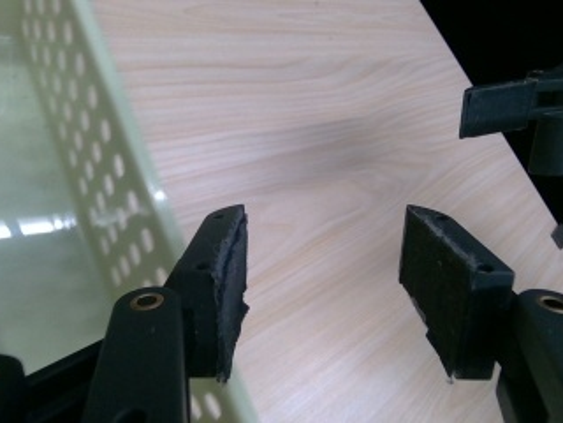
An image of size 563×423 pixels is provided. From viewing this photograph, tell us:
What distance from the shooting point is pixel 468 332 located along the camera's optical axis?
7.0 cm

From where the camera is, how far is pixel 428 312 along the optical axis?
8.4 centimetres

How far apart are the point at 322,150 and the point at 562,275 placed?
36.0 cm

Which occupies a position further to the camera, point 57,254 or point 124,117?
point 57,254

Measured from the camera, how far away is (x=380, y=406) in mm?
242

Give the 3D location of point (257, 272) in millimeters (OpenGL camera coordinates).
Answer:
(-14, -37, -234)

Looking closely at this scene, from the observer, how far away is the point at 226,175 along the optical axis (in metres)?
0.250

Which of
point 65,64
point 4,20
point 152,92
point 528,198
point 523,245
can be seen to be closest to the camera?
point 65,64

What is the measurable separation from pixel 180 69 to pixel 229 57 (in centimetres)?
4.7

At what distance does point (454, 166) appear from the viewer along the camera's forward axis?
1.351 feet

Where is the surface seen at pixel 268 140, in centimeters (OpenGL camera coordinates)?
(-0.9, 5.2, -28.1)

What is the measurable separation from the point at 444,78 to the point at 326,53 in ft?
0.688

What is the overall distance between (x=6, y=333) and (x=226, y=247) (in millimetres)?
135

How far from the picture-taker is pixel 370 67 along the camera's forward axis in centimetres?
39.8

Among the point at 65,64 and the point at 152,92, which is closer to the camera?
the point at 65,64

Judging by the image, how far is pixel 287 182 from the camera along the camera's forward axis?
27.5 cm

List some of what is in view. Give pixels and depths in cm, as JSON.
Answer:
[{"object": "basket wall", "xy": [95, 133], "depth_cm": 15.2}]

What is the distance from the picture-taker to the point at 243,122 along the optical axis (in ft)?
0.904
